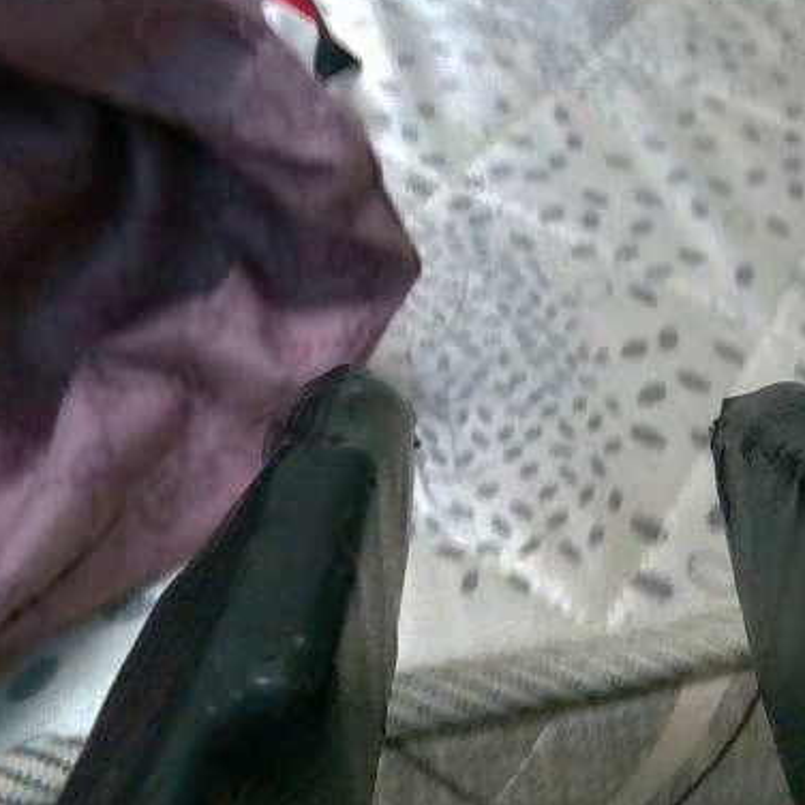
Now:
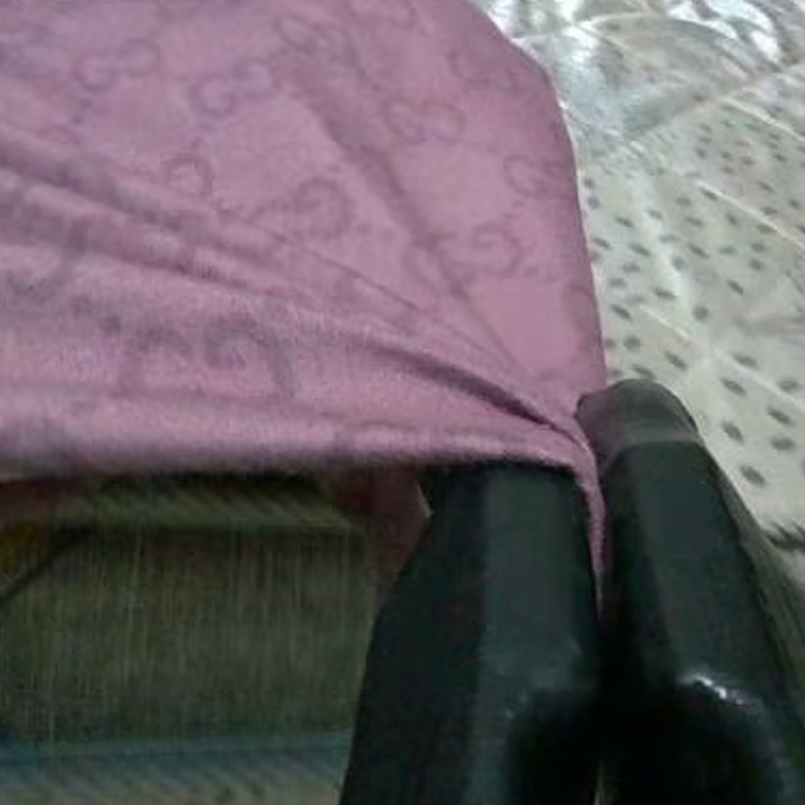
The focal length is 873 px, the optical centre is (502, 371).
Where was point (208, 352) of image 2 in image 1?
moved
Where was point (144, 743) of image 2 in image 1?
out of view
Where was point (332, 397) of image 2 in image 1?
moved
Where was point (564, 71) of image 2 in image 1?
out of view
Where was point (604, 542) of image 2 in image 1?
on the gripper
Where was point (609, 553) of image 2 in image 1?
on the gripper
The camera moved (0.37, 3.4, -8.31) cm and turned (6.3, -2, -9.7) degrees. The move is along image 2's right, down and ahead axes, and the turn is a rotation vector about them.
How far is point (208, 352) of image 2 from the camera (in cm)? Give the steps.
Match in image 1: it moved, so can't triangulate
Depth ≈ 8.7 cm
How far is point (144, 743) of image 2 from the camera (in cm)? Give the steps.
Match in image 1: out of view, so can't triangulate
Depth ≈ 22.9 cm
